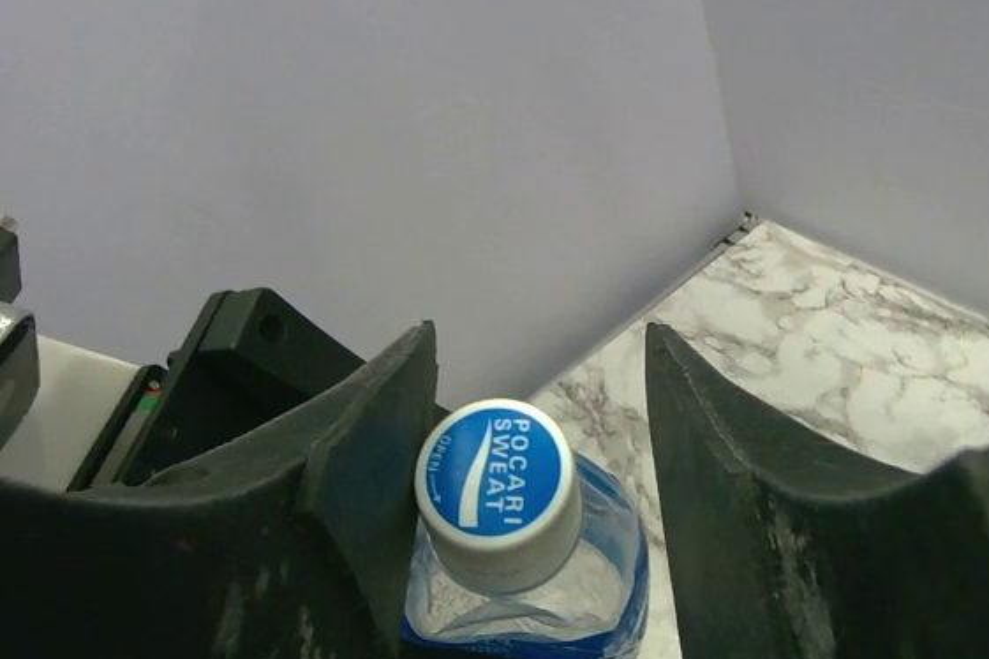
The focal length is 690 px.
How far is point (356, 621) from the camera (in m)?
0.090
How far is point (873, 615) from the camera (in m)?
0.042
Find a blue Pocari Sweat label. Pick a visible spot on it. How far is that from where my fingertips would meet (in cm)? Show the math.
Where the fingertips would meet: pixel (542, 342), depth ≈ 14.9 cm
Blue Pocari Sweat label: pixel (496, 462), depth ≈ 12.4 cm
Ahead = object depth - fingertip depth = 12.4 - 14.9 = -2.5 cm
Right of the fingertips ≈ -0.7 cm
Down from the fingertips ≈ 1.9 cm
Distance = sqrt(ahead^2 + right^2 + down^2) = sqrt((-2.5)^2 + (-0.7)^2 + 1.9^2) = 3.2 cm
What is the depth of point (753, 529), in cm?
5.7
